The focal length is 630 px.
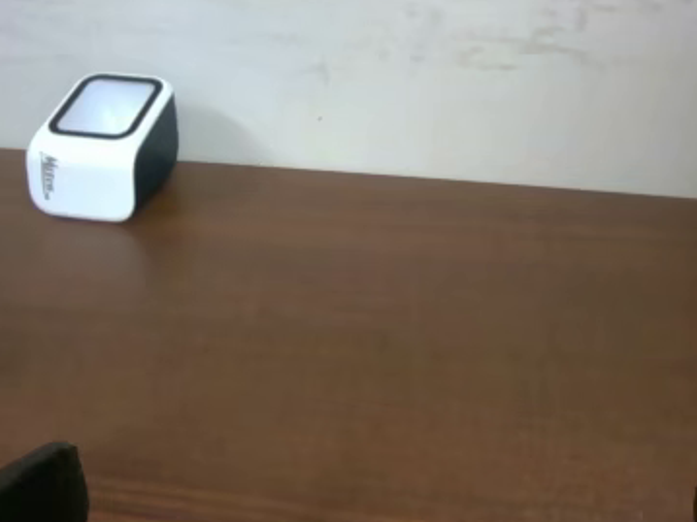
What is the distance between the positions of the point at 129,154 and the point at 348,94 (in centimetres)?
20.7

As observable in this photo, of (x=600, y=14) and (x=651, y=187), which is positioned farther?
(x=651, y=187)

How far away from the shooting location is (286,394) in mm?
356

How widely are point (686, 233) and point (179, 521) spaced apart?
18.54 inches

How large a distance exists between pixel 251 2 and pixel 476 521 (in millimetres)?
465

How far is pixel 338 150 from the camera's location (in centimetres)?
62.1

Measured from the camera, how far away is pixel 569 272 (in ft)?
1.564

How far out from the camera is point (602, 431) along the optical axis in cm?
33.5

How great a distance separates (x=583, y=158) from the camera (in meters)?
0.594

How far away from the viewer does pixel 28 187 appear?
0.578 meters

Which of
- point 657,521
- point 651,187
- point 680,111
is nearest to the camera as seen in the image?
point 657,521

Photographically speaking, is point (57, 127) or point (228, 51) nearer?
point (57, 127)

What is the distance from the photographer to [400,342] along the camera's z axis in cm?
39.9

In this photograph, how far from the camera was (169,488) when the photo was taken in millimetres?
302

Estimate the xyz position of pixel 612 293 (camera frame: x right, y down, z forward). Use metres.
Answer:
(0.194, 0.024, 0.451)

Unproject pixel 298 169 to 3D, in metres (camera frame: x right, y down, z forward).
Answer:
(-0.049, -0.091, 0.631)

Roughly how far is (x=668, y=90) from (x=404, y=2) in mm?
253

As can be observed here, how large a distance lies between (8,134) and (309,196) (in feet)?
1.063

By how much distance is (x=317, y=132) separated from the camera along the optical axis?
2.013 ft

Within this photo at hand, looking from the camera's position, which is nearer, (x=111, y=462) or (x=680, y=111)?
(x=111, y=462)

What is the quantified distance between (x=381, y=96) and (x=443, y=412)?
1.115 feet

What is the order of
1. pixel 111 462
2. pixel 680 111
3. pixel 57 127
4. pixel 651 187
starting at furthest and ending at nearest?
pixel 651 187 > pixel 680 111 > pixel 57 127 > pixel 111 462

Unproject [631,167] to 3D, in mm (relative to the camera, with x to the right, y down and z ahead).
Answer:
(277, -91, 594)
